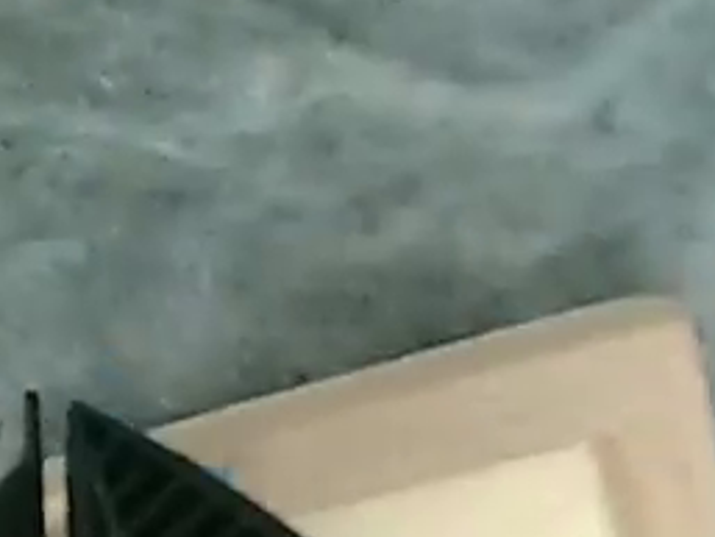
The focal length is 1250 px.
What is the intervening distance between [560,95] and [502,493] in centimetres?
4.2

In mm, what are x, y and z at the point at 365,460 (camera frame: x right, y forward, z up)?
(1, 129, -20)

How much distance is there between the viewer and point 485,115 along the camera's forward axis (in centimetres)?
13.0

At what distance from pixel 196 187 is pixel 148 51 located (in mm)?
15

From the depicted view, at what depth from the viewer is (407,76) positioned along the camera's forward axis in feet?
0.419

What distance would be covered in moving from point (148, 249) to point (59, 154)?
0.53 inches

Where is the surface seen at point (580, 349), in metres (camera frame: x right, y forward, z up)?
(0.022, 0.128, -0.008)

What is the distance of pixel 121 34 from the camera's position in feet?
0.405

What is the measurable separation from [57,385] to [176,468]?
25 mm

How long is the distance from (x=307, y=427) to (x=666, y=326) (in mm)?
36

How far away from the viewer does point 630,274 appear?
136mm

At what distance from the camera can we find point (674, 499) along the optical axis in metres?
0.134

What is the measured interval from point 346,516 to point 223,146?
0.138 feet

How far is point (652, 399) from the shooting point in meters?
0.131

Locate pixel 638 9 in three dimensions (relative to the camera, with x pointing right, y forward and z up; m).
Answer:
(0.027, 0.129, 0.025)

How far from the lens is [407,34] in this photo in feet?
0.416

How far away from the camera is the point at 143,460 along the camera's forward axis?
115mm

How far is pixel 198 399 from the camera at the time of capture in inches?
5.29
